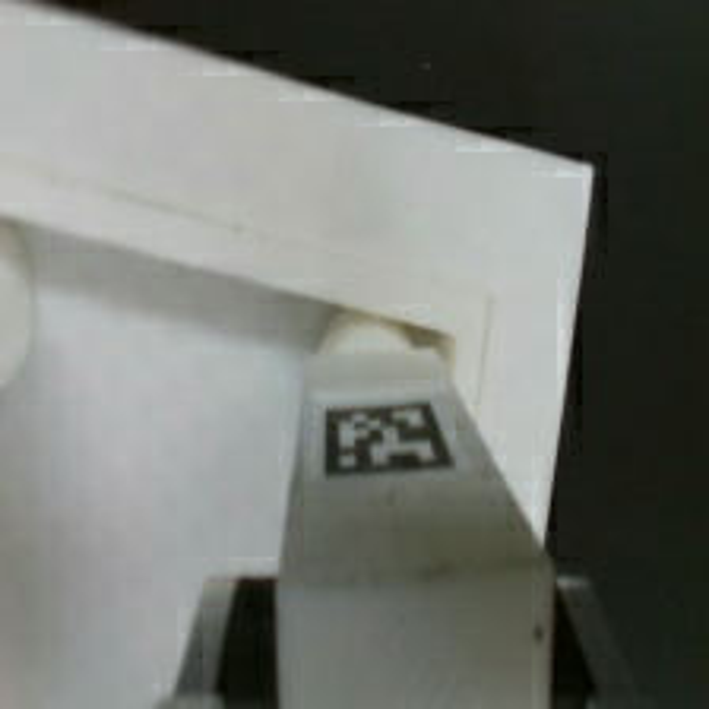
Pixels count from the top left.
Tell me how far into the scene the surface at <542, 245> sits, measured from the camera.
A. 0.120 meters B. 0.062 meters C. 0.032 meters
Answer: A.
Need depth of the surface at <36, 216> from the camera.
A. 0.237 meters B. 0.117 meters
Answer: B.
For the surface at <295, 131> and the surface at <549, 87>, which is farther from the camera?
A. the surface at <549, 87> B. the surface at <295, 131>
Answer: A.
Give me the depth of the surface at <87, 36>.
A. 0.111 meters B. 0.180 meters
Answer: A.
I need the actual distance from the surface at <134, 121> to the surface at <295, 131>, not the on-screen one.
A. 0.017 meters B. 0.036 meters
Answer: B.
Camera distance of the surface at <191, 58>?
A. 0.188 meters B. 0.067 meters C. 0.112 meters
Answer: C.
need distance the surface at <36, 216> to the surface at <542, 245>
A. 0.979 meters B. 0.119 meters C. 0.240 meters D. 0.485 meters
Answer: B.
